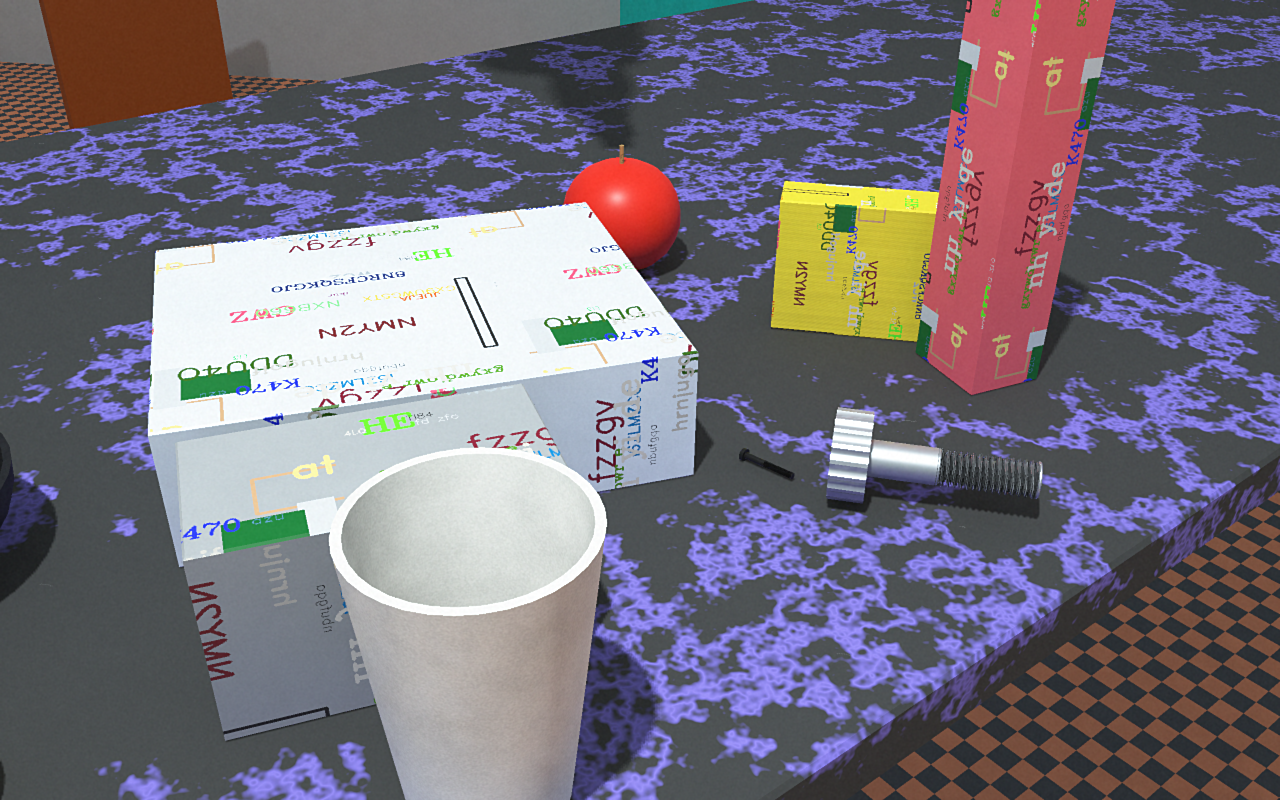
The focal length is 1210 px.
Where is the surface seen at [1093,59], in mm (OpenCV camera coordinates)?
(192, -144, 510)

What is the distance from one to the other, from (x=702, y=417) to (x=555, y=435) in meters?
0.10

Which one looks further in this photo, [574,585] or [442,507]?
[442,507]

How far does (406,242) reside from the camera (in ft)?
1.90

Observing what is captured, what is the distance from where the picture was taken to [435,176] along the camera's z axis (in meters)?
0.82

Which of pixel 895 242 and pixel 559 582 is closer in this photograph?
pixel 559 582

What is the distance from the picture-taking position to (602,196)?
65.7 centimetres

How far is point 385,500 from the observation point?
34.3 cm

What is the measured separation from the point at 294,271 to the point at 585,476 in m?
0.17

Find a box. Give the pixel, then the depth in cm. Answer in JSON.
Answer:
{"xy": [852, 260], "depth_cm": 60.9}

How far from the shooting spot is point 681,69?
104.8 cm

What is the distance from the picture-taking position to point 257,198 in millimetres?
786

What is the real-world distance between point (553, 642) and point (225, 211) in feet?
1.79

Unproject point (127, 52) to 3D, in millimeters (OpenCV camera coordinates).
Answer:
(-1152, -781, 2710)

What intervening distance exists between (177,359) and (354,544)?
0.625ft

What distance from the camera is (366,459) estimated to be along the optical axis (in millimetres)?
396

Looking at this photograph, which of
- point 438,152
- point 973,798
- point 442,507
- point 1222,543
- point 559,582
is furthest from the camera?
point 1222,543

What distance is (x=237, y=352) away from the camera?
0.48 m
